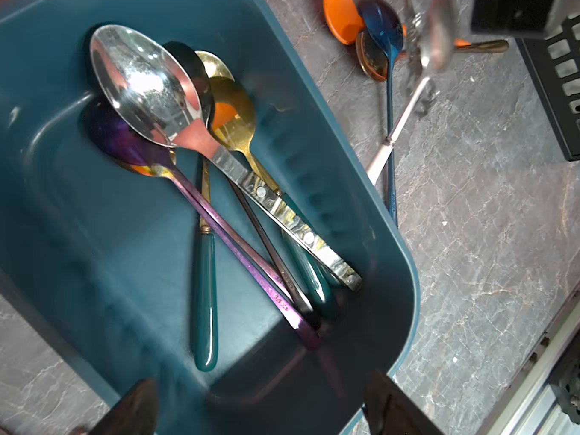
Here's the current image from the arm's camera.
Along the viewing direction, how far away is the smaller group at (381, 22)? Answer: 24.8 cm
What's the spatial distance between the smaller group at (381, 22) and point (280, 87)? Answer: 13.6 cm
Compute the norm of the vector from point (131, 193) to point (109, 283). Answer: 5.3 cm
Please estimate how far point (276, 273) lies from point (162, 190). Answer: 9.4 cm
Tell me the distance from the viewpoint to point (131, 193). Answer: 17.3 cm
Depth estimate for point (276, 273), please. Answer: 20.5 cm
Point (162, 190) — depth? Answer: 18.0 cm
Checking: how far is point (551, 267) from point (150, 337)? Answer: 42.9 cm
